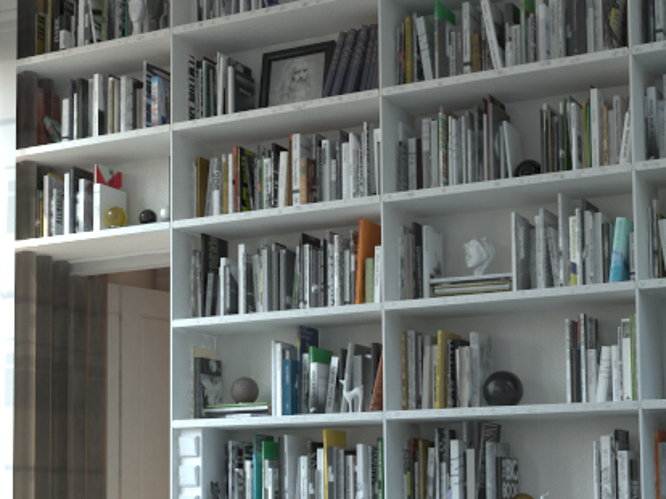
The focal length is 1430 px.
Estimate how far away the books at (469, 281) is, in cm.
485.3
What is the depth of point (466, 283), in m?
4.850
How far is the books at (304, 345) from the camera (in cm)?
516.8
